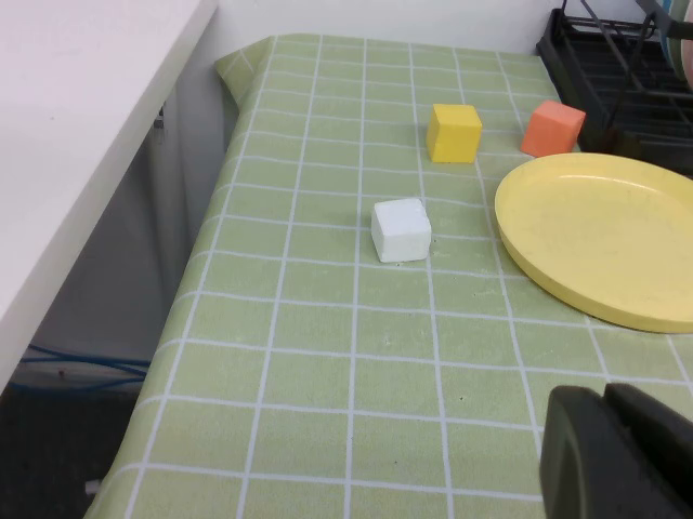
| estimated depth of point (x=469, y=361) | 38.9 cm. |
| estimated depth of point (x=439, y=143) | 55.5 cm. |
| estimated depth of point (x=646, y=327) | 41.4 cm. |
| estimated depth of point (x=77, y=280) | 111.7 cm. |
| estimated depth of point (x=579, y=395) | 10.6 cm. |
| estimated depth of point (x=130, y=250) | 106.2 cm. |
